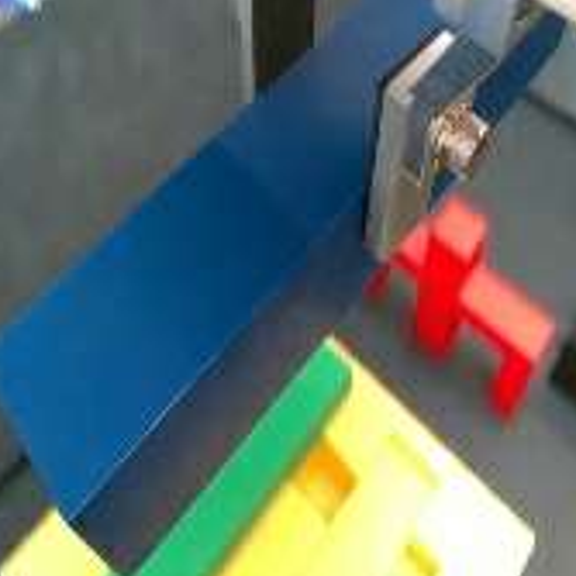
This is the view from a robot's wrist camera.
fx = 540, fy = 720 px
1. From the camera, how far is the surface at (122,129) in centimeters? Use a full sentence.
The z-distance from the camera to the surface at (122,129) is 44.5 cm.
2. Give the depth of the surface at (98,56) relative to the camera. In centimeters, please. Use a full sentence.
The camera sees the surface at (98,56) at a depth of 43.3 cm.
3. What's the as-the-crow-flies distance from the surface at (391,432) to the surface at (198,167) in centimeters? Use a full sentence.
The surface at (391,432) and the surface at (198,167) sit about 24.9 cm from each other.
